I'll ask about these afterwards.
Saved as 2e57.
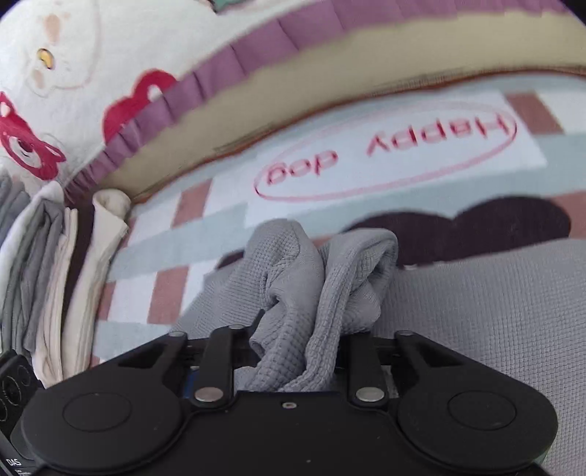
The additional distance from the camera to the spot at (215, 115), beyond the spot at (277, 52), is 7.9 centimetres.
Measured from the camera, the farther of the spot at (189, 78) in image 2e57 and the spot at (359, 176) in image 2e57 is the spot at (189, 78) in image 2e57.
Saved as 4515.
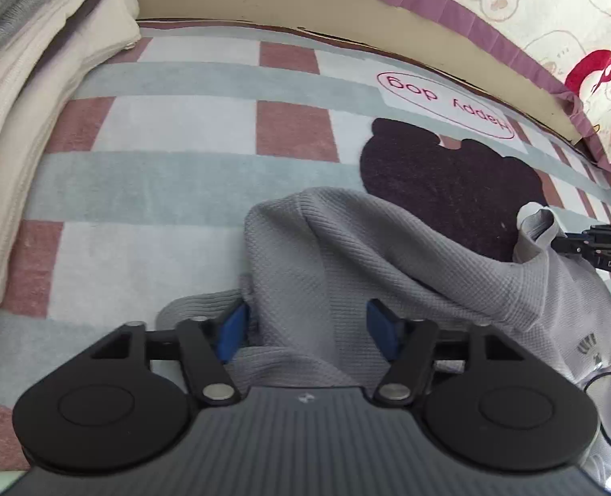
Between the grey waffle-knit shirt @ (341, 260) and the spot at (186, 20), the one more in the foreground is the grey waffle-knit shirt @ (341, 260).
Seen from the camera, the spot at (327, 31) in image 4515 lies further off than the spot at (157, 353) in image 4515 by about 27.0 centimetres.
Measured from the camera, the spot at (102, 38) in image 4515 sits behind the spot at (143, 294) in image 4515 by 4.0 centimetres.
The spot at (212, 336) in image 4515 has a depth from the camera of 9.6 centimetres.
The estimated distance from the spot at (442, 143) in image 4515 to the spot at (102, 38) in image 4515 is 38.6 centimetres.
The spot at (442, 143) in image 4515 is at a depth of 28.4 centimetres.
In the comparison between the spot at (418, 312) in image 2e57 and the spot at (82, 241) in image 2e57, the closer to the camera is the spot at (418, 312) in image 2e57.
